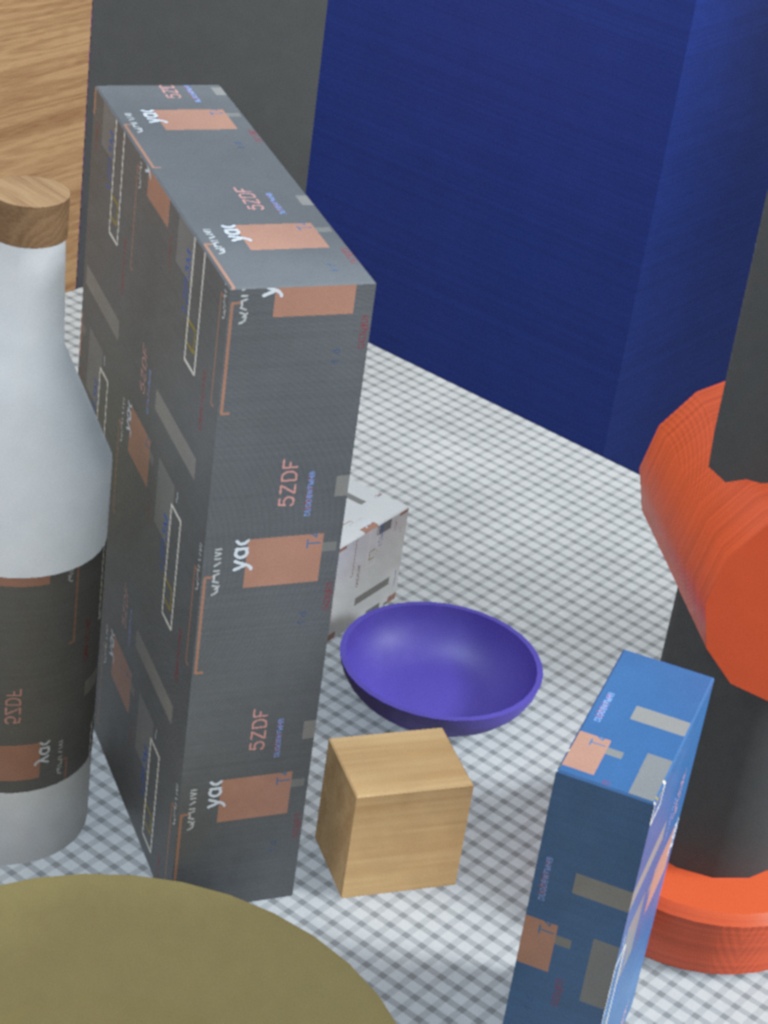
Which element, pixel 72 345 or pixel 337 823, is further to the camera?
pixel 72 345

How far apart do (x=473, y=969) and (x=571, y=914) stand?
0.468ft

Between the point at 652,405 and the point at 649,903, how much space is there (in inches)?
59.09

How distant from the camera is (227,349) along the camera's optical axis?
78.0 cm

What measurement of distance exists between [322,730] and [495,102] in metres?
1.28

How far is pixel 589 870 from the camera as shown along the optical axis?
77.1 cm

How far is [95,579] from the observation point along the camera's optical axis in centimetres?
88.6

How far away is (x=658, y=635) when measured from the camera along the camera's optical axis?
3.798 ft

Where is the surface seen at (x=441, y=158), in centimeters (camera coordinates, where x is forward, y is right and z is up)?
(227.1, 6.1, 37.6)

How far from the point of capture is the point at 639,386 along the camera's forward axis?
2263 millimetres

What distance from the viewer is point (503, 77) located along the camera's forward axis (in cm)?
218.5

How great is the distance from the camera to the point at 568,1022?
2.648ft

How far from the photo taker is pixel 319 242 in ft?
2.66

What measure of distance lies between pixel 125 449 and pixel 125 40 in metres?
3.54

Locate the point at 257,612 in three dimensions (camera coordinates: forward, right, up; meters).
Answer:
(0.849, -0.050, -0.040)

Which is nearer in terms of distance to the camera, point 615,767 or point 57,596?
point 615,767

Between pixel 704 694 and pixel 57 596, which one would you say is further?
pixel 57 596
